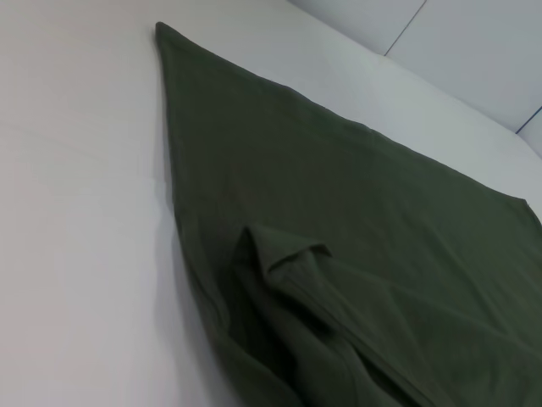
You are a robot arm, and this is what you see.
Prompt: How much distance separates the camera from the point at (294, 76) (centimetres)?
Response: 56.3 centimetres

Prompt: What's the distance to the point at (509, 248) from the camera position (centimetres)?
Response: 53.2 centimetres

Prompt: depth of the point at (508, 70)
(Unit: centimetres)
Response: 93.7 centimetres

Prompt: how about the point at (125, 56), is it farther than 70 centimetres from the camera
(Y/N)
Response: N

